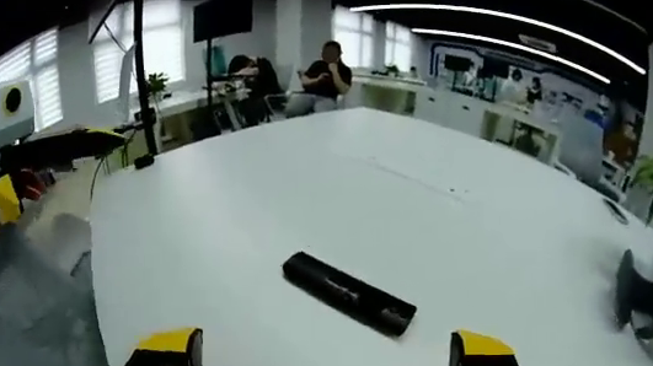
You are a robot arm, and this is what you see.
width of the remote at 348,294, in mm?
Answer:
Side to side, the width of the remote at 348,294 is about 37 millimeters.
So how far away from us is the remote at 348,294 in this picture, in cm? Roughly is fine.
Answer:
In camera coordinates, the remote at 348,294 has a depth of 25 centimeters.
